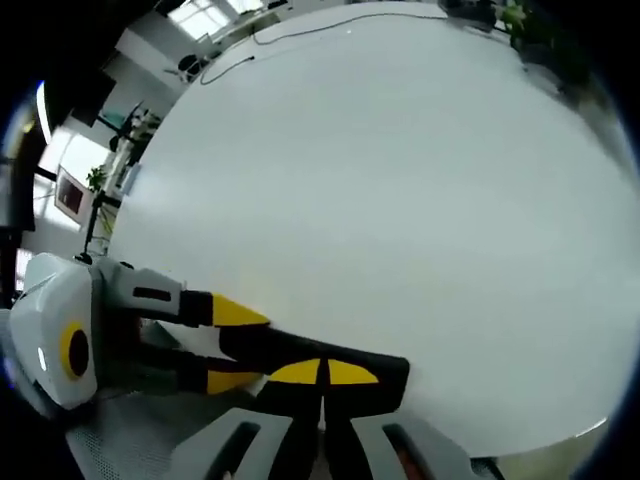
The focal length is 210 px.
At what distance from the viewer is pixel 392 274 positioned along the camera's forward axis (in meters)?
0.135

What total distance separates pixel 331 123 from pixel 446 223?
0.479 ft

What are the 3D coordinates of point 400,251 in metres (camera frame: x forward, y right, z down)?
(0.136, 0.054, -0.005)

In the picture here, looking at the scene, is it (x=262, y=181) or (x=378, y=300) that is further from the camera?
(x=262, y=181)

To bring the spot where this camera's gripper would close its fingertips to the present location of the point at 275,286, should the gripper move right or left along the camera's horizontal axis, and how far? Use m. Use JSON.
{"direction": "left", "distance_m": 0.047}

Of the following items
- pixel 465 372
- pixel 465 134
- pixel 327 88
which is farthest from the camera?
pixel 327 88

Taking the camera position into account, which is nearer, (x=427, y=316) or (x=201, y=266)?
(x=427, y=316)

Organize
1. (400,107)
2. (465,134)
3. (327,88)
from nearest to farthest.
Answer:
(465,134) → (400,107) → (327,88)

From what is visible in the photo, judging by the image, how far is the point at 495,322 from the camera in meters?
0.101

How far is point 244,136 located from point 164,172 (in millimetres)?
241

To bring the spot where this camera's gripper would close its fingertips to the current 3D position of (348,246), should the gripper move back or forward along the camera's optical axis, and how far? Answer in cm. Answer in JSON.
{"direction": "forward", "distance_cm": 2.3}

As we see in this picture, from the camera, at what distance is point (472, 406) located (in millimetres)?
92

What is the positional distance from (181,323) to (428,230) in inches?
6.98

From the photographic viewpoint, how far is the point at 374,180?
153 mm

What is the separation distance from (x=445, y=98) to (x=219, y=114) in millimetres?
359

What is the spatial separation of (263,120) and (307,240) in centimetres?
18.8

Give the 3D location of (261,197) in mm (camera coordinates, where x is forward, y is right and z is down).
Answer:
(191, -57, -59)

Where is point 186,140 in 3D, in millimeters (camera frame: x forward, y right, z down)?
(316, -273, -242)

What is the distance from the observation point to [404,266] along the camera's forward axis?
5.24 inches

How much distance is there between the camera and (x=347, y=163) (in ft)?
0.540

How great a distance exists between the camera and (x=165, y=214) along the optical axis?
0.888ft

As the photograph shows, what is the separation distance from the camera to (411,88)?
0.158 m

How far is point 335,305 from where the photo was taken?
0.145 meters

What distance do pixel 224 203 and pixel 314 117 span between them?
137mm

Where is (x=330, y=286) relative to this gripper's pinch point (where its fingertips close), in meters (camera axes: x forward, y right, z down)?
(0.022, -0.004, -0.036)

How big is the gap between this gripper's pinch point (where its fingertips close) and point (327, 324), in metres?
0.020

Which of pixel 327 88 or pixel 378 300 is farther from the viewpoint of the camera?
pixel 327 88
